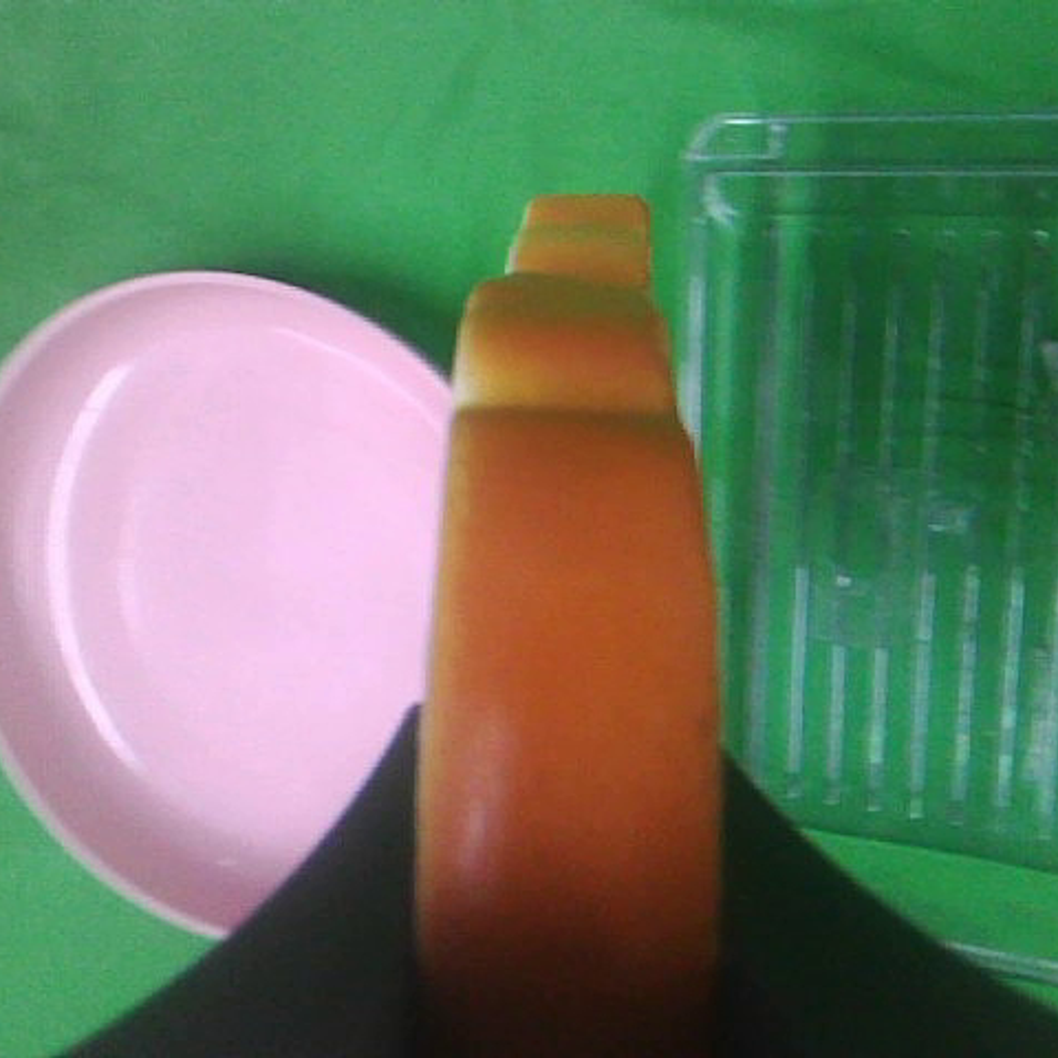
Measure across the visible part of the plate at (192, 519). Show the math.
Physical size: about 20.3 cm
Edge pixels: (154, 910), (215, 274)
Apparent size = sqrt((215 - 154)^2 + (910 - 274)^2) = 639 px
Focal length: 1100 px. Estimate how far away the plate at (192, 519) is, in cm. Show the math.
Distance = focal length * physical size / apparent size = 1100 * 20.3 / 639 = 34.9 cm
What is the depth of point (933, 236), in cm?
30.2
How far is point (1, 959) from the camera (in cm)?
42.3
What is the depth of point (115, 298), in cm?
34.6
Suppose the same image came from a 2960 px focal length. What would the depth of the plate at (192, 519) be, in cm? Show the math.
Distance = focal length * physical size / apparent size = 2960 * 20.3 / 639 = 94.0 cm
